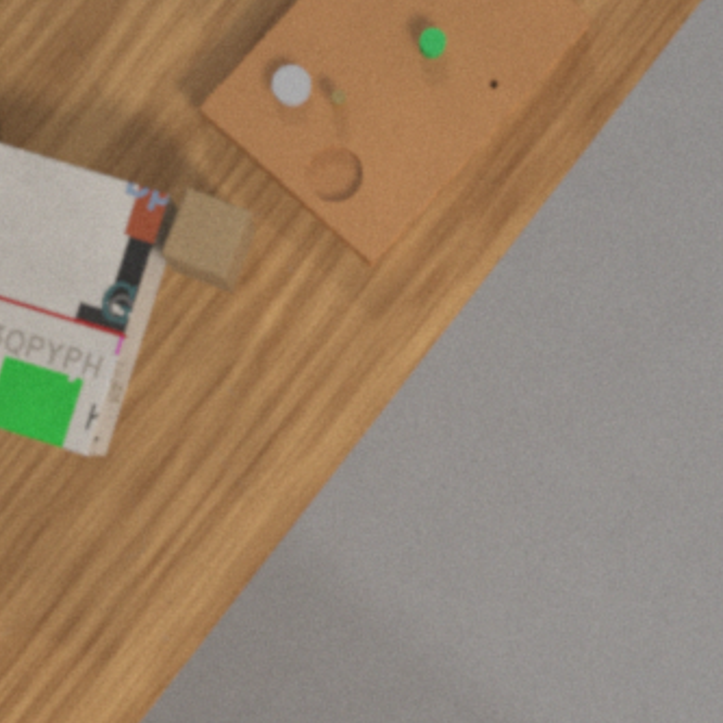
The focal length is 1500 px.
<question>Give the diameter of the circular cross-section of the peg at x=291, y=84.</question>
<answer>17 millimetres</answer>
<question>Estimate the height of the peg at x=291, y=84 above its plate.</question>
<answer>6 millimetres</answer>
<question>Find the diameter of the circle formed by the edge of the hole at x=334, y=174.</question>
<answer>24 millimetres</answer>
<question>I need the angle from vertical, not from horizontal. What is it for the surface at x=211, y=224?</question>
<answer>90 degrees</answer>
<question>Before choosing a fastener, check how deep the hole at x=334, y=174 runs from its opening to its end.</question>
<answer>5 millimetres</answer>
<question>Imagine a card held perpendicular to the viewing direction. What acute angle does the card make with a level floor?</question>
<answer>4 degrees</answer>
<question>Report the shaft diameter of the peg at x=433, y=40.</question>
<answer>11 millimetres</answer>
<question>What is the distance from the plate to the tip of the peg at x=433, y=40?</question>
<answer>9 millimetres</answer>
